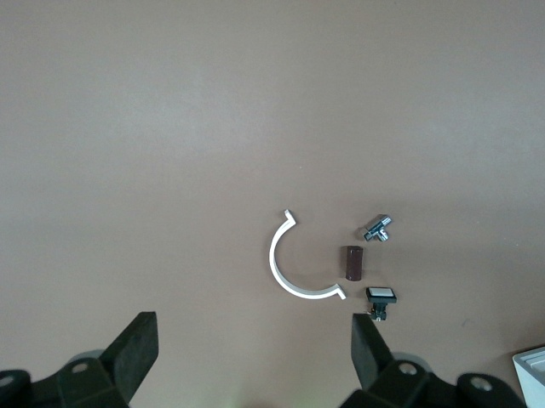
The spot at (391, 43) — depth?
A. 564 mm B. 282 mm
A
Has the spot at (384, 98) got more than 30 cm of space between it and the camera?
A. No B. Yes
B
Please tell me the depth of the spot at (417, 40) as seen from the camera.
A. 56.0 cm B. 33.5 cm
A
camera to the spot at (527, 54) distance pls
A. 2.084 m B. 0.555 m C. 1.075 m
B
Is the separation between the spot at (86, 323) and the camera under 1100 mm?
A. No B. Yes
B
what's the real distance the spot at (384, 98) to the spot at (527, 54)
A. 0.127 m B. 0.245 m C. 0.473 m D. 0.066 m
B
